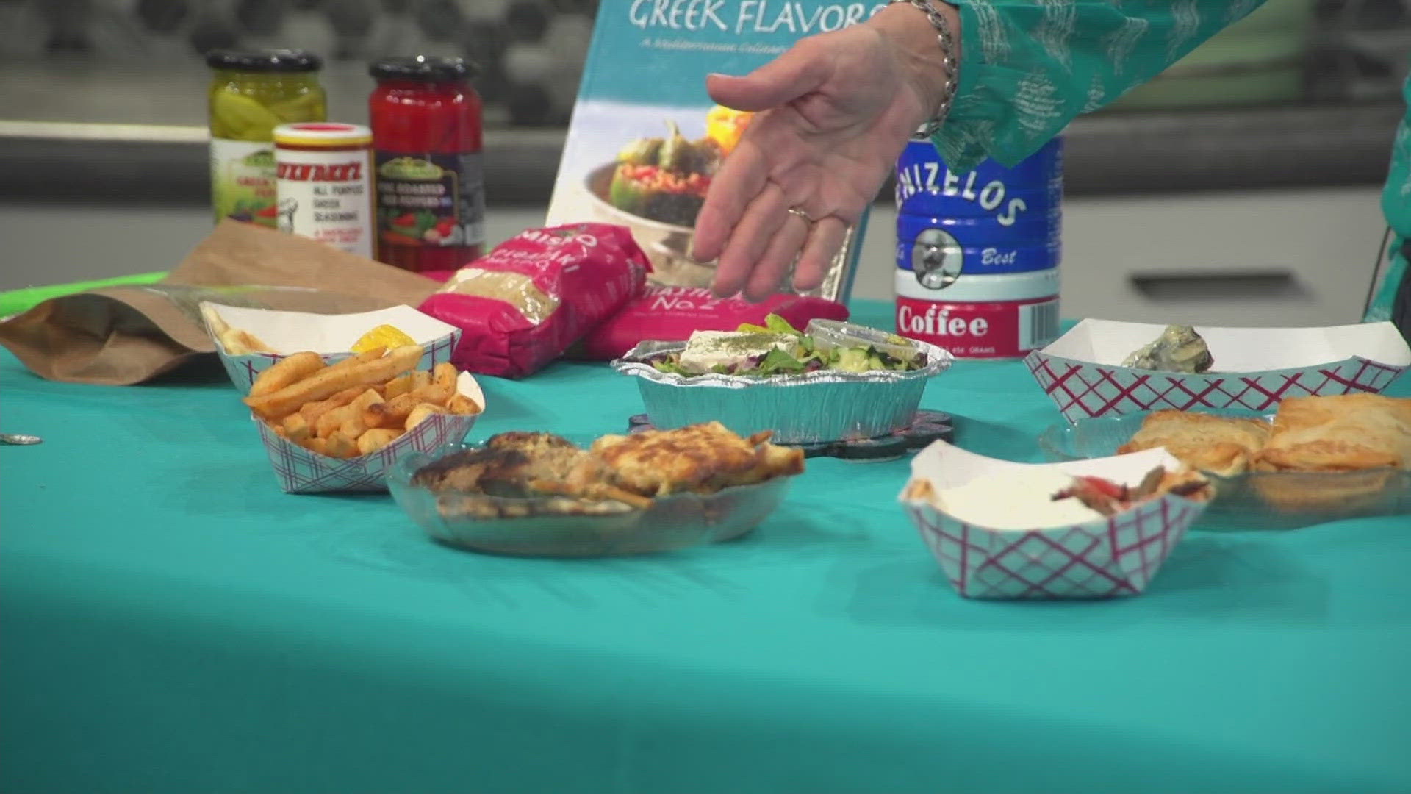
distance from the aluminum foil tray seen at column 785, row 398 to the checkered paper food tray seen at column 1049, row 548 (m): 0.33
the glass pie dish seen at column 579, row 516 measured length (m): 0.19
distance from the glass pie dish seen at column 579, row 516 to the seasoned french fries seen at column 354, row 398 (m): 0.23
the seasoned french fries seen at column 354, row 398 longest dimension (m): 0.13
